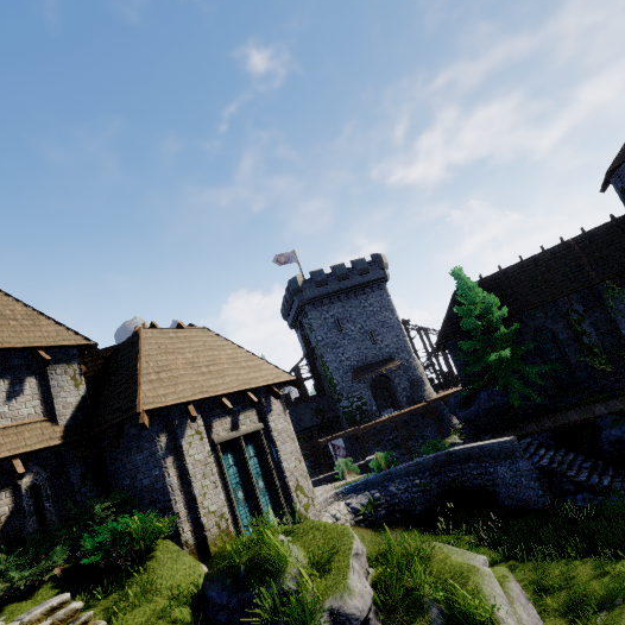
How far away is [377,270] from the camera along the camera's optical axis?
43.8 metres

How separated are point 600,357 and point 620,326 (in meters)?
1.93

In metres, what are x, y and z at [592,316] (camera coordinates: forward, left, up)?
(22.19, -15.93, -0.35)

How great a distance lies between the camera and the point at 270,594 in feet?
20.3

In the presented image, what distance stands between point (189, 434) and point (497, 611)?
8.38 m

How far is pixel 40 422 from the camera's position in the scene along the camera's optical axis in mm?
10825

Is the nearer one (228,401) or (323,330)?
(228,401)

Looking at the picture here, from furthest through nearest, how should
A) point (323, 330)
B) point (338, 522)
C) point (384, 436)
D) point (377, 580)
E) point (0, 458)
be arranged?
1. point (323, 330)
2. point (384, 436)
3. point (338, 522)
4. point (0, 458)
5. point (377, 580)

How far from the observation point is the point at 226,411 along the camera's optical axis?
39.4 ft

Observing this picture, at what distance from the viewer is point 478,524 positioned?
14954mm

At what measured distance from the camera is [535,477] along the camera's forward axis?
50.1 feet

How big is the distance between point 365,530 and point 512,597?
9.94 meters

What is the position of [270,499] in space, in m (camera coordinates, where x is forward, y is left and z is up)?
(12.69, 1.46, -6.52)

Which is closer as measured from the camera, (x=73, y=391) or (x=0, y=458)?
(x=0, y=458)

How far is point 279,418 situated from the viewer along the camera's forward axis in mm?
14270

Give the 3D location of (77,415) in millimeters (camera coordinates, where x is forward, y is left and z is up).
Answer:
(11527, 7373, -3267)

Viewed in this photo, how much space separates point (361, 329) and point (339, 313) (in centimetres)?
307

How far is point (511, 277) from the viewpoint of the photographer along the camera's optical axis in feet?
83.5

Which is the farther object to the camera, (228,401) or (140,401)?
(228,401)

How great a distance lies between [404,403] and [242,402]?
29793 millimetres

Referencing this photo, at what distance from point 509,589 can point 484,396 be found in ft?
51.0

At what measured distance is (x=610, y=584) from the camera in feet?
28.3

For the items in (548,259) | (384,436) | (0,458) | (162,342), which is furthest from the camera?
(384,436)
